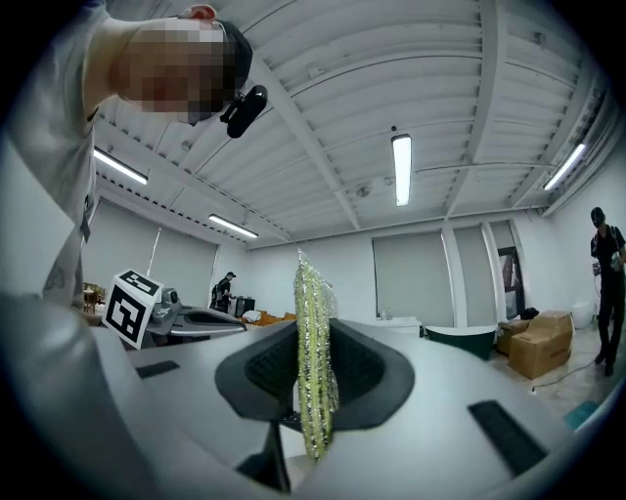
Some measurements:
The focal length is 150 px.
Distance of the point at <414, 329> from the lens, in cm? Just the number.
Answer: 192.6
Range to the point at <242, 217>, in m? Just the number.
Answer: 2.778
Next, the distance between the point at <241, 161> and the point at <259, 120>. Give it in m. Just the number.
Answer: 0.692
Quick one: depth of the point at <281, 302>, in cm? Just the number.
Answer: 380.2
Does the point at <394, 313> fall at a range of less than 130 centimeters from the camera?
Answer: no
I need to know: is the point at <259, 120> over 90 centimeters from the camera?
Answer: yes
